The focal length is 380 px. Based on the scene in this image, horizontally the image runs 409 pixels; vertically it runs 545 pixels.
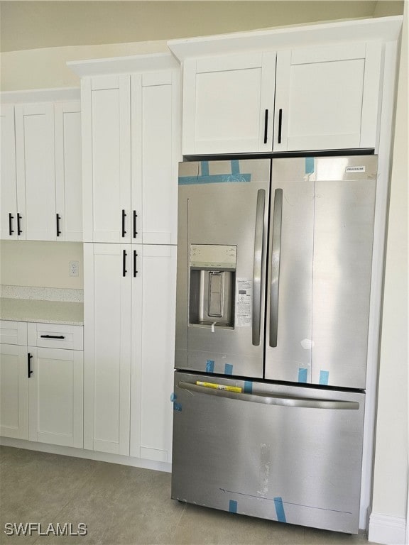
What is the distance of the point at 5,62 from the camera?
3105 mm

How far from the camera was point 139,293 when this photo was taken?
2.32 meters

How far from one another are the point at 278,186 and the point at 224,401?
1111 millimetres

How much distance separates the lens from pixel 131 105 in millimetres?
2264

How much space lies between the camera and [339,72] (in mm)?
1775

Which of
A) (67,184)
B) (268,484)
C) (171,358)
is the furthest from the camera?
(67,184)

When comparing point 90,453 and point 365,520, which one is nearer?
point 365,520

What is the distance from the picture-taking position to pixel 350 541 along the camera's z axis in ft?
6.16

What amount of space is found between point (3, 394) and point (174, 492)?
1396mm

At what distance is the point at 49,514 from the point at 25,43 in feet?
10.7

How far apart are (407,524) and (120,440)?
1626 mm

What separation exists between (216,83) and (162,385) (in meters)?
1.73

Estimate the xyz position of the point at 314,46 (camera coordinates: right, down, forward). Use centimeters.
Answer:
(53, -109, 181)

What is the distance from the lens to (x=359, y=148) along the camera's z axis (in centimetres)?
179

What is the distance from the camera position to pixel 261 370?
6.19 feet

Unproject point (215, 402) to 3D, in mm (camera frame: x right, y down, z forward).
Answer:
(57, 674, 1949)

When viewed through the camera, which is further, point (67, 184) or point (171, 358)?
point (67, 184)

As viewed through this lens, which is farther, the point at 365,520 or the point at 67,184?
the point at 67,184

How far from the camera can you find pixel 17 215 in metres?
2.80

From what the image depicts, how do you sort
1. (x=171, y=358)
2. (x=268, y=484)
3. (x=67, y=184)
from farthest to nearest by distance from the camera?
(x=67, y=184), (x=171, y=358), (x=268, y=484)

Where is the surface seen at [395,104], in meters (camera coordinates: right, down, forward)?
(0.90, -0.79, 1.78)

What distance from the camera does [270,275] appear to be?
6.04 feet

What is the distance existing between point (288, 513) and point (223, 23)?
2.96 m
